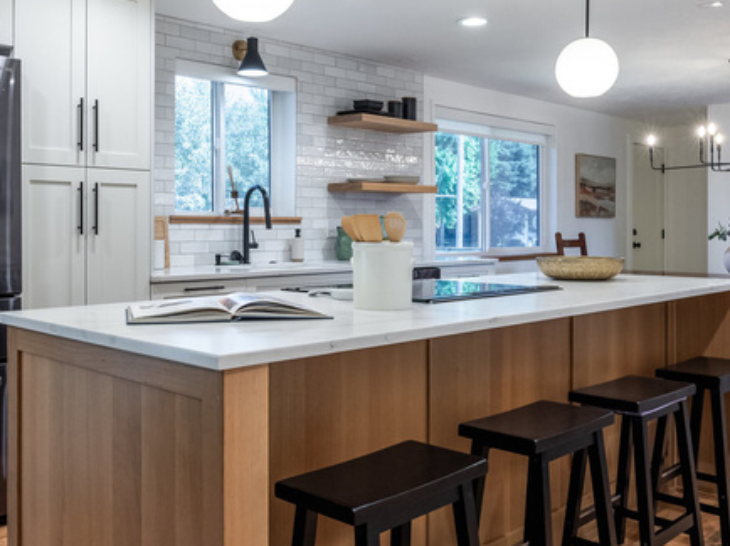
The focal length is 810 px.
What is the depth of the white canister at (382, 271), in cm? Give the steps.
Endpoints: (381, 240), (381, 310)
Actual size ~ 17.8 cm
Size in the image = 310 - 240 = 70 px
Distance = focal length * actual size / size in the image = 810 * 17.8 / 70 = 206.0 cm
